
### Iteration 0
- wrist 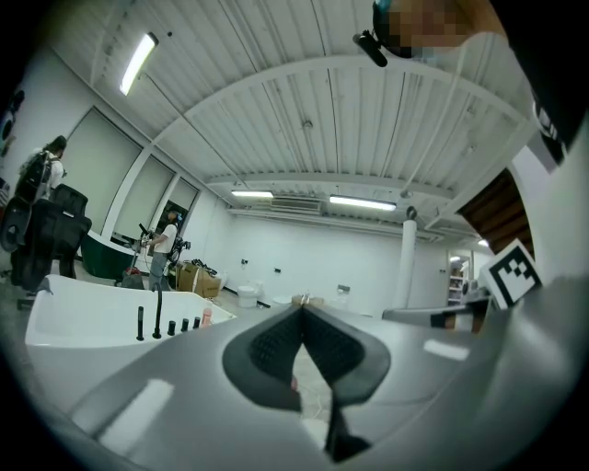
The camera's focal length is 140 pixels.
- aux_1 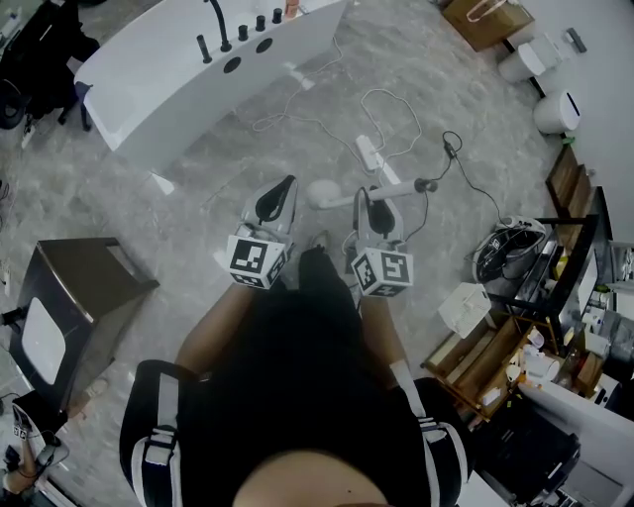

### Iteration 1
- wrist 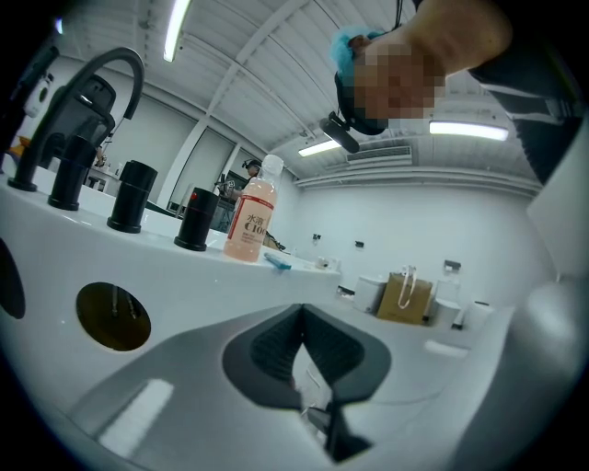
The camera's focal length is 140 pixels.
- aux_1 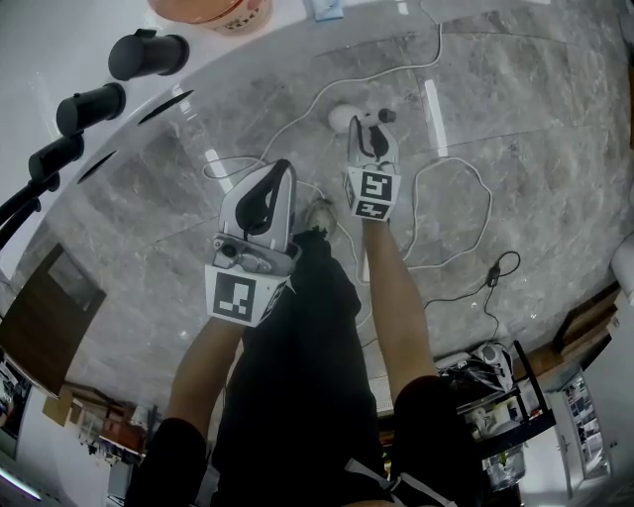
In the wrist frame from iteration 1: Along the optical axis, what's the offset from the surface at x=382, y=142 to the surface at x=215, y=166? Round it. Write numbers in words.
Two feet.
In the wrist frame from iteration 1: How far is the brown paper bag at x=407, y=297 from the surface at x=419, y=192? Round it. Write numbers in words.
Seven feet.
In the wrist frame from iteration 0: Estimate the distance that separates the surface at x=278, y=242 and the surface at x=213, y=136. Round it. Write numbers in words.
Nine feet.
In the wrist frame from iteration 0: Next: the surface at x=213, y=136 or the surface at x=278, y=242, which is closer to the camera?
The surface at x=213, y=136.
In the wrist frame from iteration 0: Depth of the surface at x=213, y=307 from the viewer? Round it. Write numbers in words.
Four feet.
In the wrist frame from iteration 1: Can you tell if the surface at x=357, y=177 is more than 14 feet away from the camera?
No.
